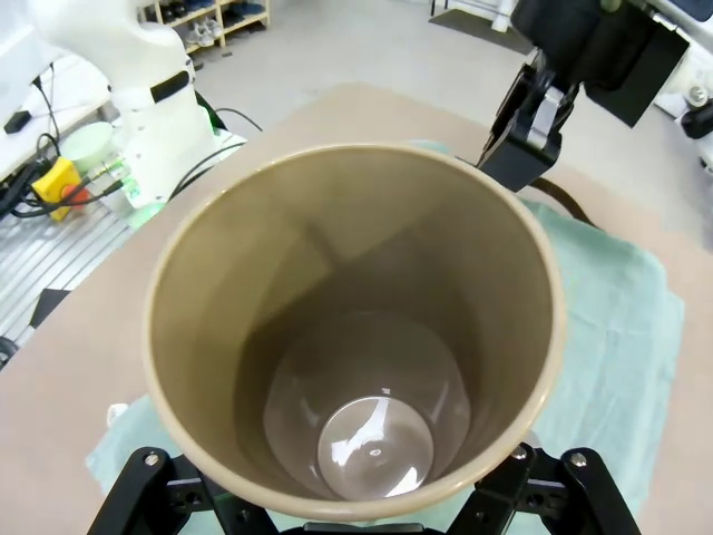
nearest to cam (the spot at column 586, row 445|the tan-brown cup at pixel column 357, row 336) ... the tan-brown cup at pixel column 357, row 336
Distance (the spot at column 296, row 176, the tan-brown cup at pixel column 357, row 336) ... 2.8 inches
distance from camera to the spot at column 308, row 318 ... 5.8 inches
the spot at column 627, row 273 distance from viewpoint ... 12.7 inches
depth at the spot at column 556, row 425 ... 9.8 inches
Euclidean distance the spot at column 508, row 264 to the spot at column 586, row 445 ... 8.7 inches
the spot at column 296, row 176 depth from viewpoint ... 4.4 inches
